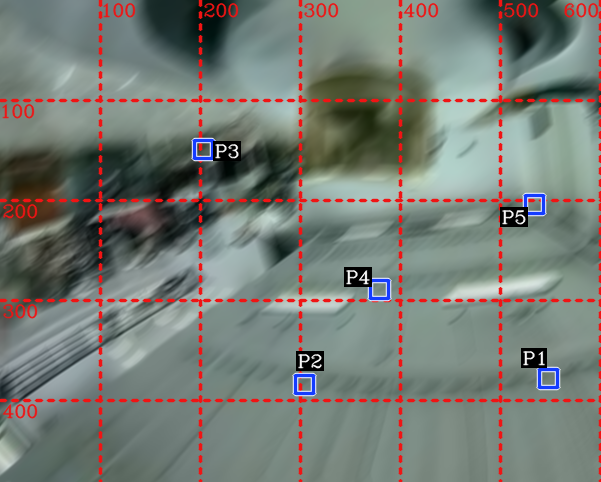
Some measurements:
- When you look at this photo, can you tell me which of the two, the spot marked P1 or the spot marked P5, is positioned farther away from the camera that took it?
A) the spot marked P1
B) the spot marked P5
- B)
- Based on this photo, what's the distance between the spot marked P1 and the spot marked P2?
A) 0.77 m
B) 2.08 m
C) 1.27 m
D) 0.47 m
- B)
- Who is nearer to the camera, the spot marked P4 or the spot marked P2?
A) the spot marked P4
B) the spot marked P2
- B)
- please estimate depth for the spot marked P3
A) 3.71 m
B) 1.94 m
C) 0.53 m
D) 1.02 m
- A)
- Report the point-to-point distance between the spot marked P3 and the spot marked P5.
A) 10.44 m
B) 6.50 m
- B)
